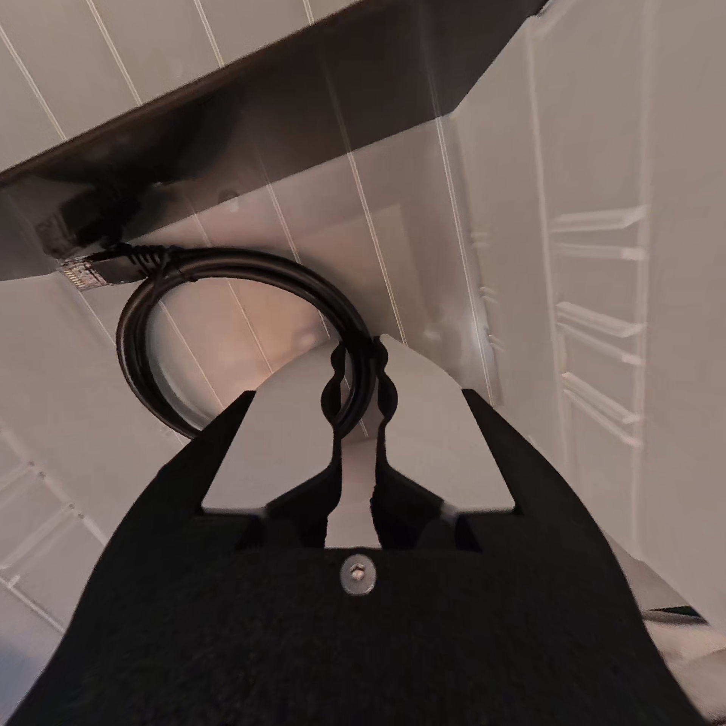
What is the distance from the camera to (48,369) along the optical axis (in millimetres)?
157

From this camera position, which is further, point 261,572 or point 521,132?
point 521,132

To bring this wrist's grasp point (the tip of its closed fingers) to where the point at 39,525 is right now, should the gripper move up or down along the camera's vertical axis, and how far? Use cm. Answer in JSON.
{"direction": "down", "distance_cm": 7.2}

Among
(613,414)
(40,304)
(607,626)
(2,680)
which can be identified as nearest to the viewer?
(607,626)

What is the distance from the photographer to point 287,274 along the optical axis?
125mm

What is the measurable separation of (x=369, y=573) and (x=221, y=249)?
126 millimetres

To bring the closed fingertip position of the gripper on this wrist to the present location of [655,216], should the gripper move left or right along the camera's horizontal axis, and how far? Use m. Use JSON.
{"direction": "right", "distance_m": 0.053}

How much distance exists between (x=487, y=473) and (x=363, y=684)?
0.147 feet

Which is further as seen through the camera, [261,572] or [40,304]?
[40,304]

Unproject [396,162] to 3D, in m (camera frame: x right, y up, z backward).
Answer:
(0.013, 0.078, -0.118)

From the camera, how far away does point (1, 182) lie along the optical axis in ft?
0.197

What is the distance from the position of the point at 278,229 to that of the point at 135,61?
0.237 ft

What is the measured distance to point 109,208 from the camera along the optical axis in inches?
3.44

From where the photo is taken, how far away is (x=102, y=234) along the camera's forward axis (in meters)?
0.106

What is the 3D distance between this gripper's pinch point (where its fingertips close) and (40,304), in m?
0.154

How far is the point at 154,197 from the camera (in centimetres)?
9.2

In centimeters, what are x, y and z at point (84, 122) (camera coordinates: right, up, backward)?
(-10.7, 9.3, -11.7)

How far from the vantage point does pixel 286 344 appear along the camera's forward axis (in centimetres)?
14.9

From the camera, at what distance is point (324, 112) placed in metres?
0.079

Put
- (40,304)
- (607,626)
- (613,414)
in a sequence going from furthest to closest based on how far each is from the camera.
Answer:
1. (40,304)
2. (613,414)
3. (607,626)

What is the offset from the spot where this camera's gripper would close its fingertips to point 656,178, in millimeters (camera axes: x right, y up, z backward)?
(51, 22, 91)

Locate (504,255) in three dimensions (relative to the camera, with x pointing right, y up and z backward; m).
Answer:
(0.050, 0.038, -0.108)

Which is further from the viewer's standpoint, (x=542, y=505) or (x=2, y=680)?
(x=2, y=680)

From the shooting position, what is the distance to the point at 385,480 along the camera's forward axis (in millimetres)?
72

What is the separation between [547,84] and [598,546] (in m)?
0.096

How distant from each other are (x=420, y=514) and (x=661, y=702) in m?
0.040

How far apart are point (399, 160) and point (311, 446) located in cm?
11.1
